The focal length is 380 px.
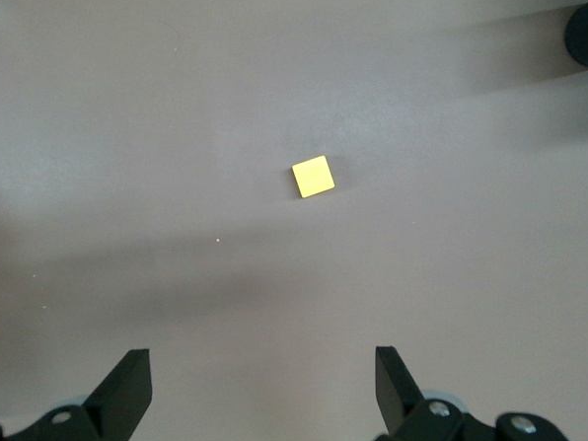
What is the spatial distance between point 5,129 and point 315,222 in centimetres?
51.0

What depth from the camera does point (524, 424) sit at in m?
0.096

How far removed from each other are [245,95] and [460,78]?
32.5 cm

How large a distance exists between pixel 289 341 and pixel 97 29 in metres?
0.574

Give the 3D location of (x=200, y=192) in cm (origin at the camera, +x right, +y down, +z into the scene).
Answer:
(-14.7, -4.4, 59.9)

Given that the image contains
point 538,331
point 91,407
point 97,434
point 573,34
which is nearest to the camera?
point 97,434

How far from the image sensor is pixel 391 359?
0.449 feet

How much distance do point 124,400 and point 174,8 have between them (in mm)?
589

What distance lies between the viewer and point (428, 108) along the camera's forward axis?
577 mm

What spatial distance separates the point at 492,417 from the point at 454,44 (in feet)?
1.995

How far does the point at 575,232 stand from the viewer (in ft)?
1.971

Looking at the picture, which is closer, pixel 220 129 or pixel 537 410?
pixel 220 129

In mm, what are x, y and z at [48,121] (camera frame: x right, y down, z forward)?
(-384, -155, 586)

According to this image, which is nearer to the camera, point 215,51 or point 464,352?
point 215,51

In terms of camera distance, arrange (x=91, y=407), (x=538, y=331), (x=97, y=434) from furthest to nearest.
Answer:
1. (x=538, y=331)
2. (x=91, y=407)
3. (x=97, y=434)

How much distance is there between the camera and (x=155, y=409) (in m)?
0.653

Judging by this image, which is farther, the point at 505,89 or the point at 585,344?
the point at 585,344

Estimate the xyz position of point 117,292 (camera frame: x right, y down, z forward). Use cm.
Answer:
(-29.0, 11.8, 62.3)

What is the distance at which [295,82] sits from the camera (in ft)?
1.885

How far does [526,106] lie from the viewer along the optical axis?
57.5cm

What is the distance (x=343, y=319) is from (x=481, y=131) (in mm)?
363

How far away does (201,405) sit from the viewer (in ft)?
2.134

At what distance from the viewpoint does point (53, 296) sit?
24.63 inches
